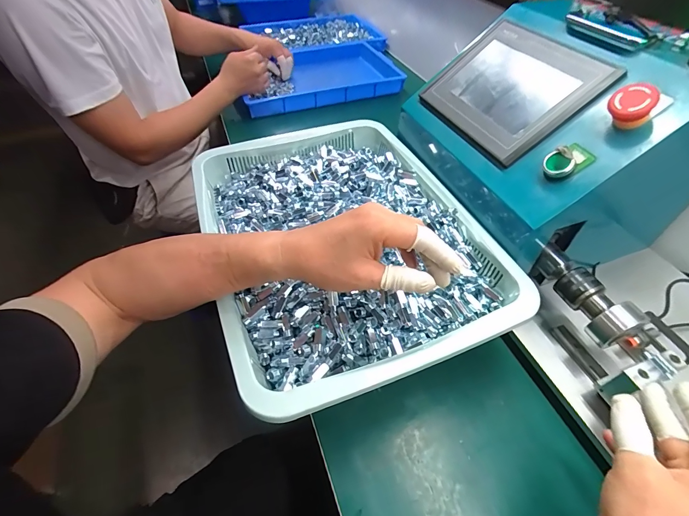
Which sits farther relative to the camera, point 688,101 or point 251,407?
point 688,101

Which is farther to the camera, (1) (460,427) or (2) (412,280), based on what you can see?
(1) (460,427)

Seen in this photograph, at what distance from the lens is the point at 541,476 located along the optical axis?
0.355 meters

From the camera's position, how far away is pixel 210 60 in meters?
1.029

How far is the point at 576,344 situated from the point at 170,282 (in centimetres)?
46.0

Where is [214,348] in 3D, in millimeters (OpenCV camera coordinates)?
(-477, 333, 1279)

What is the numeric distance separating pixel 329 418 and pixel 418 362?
0.145m

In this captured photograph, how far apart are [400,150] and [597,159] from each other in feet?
0.909

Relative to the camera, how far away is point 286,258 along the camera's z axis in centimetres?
29.7

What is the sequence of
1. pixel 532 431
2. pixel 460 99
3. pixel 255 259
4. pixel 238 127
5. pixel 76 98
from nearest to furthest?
pixel 255 259 → pixel 532 431 → pixel 460 99 → pixel 76 98 → pixel 238 127

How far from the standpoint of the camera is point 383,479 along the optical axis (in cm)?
35.9

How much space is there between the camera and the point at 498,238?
1.422 feet

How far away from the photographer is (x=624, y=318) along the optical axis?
0.344 metres

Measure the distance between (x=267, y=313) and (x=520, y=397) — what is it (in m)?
0.303

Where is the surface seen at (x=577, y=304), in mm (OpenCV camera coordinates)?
(257, 52, 384)

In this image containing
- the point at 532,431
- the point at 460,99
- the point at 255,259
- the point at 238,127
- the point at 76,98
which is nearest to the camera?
the point at 255,259

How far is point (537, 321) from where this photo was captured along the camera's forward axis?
452 millimetres

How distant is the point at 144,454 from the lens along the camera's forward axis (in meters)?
1.153

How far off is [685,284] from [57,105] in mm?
1023

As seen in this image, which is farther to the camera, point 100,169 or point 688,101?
point 100,169

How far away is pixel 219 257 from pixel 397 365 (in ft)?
0.631

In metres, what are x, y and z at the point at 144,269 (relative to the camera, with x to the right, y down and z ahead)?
(-0.193, 0.011, 0.335)

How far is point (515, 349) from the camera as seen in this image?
16.25 inches
